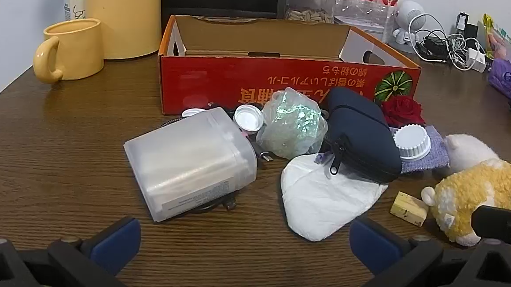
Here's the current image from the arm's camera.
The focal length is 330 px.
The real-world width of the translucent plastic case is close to 3.3 inches.
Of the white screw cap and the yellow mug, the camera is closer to the white screw cap.
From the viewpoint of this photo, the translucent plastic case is 8.7 inches away.
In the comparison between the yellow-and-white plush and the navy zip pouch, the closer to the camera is the yellow-and-white plush.
